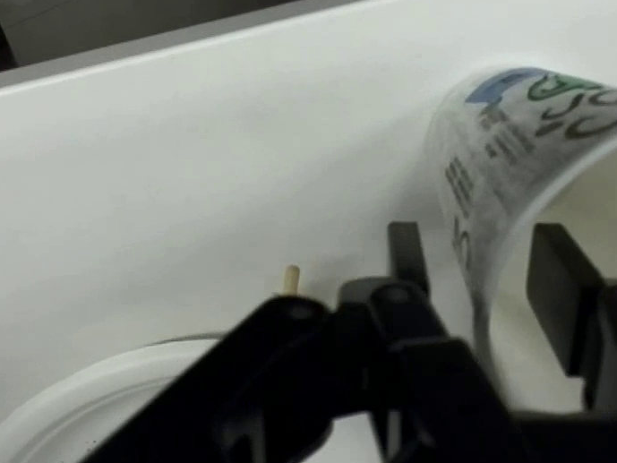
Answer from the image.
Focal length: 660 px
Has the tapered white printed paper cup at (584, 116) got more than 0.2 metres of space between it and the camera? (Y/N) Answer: N
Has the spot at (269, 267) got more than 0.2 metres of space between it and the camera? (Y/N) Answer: Y
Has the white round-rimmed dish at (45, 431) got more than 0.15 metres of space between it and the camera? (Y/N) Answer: Y
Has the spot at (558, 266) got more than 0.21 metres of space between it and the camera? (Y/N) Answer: N
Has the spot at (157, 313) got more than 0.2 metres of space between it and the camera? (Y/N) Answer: Y
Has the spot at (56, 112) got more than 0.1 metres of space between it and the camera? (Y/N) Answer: Y
